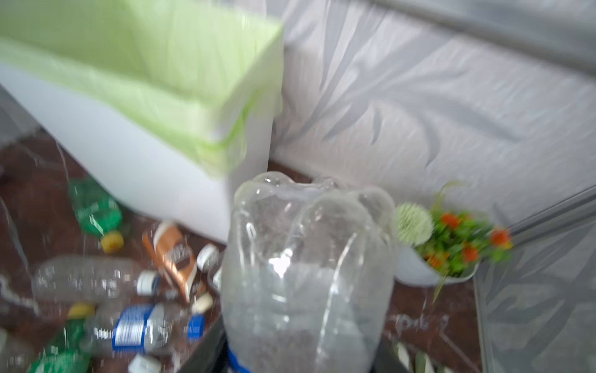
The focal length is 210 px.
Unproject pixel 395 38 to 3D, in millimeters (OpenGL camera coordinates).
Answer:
(171, 227, -340)

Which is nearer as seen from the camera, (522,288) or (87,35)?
(87,35)

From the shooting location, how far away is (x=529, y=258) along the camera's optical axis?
1.459ft

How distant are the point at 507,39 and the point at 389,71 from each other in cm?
14.9

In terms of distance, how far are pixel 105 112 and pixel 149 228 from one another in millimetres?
283

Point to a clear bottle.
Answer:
(306, 274)

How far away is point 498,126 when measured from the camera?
36.2 centimetres

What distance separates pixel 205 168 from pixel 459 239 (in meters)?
0.395

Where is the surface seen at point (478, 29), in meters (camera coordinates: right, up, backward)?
(0.265, 0.208, -0.295)

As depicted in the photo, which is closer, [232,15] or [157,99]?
[157,99]

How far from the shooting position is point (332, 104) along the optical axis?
1.516ft

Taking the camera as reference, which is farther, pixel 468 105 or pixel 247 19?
pixel 468 105

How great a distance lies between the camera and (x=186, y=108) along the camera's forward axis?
0.178 m

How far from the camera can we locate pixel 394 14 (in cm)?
32.3

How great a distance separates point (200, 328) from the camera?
1.051ft

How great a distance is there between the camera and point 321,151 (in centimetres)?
56.0

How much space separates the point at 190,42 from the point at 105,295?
0.402 m

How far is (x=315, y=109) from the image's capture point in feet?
1.598
